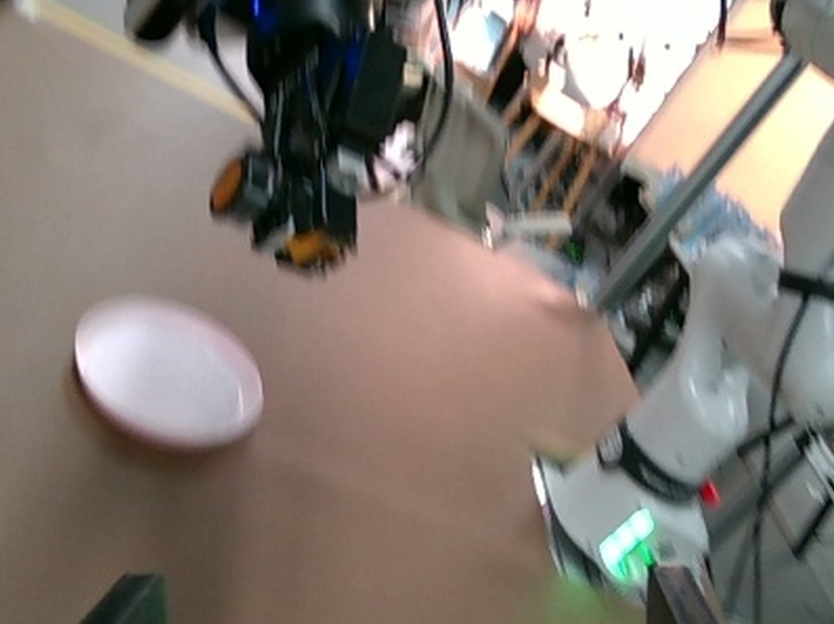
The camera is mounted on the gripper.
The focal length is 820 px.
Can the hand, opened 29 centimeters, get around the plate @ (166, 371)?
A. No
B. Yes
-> B
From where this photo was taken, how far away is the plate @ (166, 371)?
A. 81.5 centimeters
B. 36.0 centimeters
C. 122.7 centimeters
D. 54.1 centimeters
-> A
